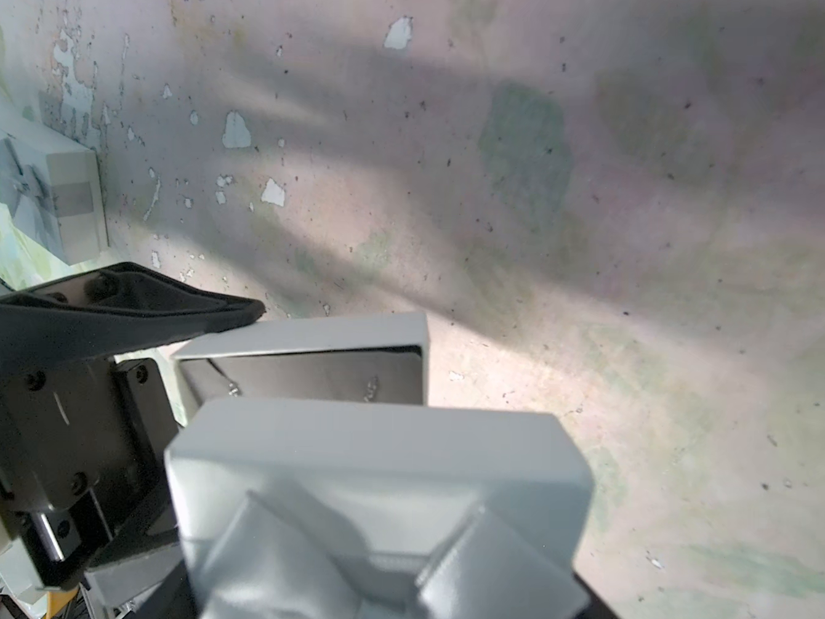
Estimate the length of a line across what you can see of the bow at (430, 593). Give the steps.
Physical size ≈ 6.3 cm
Edge pixels: (198, 580), (585, 603)
Apparent size = √((585 - 198)² + (603 - 580)²) = 388 px
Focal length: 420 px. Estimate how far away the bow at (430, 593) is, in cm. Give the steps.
Depth = focal length · physical size / apparent size = 420 · 6.3 / 388 = 6.8 cm
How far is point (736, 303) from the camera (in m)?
0.136
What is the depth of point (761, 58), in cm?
11.4
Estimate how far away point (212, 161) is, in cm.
23.6
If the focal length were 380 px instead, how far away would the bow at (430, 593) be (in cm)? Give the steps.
Depth = focal length · physical size / apparent size = 380 · 6.3 / 388 = 6.2 cm
